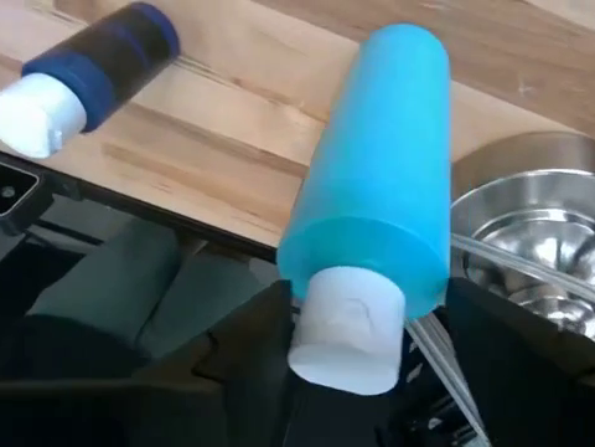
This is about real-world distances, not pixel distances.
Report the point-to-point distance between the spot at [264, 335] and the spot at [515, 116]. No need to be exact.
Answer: About 19 centimetres apart.
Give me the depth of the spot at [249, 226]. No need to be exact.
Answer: Its depth is about 31 centimetres.
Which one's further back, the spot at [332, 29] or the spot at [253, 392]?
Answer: The spot at [332, 29] is farther.
